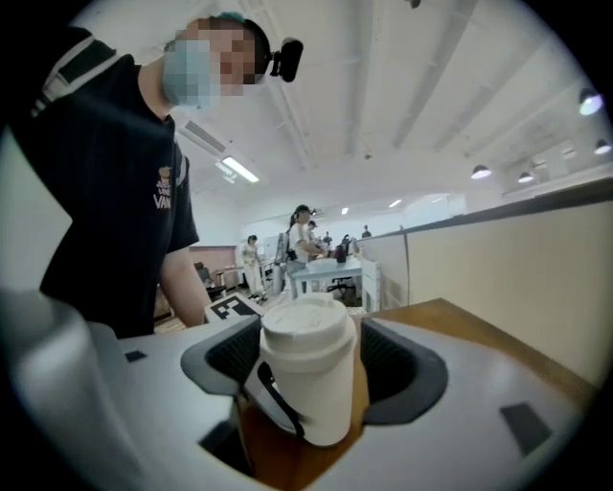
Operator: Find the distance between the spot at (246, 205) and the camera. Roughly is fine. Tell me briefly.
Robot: It's roughly 4.6 meters from the lens.
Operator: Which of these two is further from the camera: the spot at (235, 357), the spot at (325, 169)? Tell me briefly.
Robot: I think the spot at (325, 169).
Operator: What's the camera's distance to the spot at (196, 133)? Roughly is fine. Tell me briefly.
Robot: Approximately 1.5 meters.
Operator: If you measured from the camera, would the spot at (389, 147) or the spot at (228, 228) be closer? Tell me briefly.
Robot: Looks like the spot at (389, 147).
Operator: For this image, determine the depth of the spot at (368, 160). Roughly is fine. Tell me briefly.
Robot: Estimated at 3.6 meters.
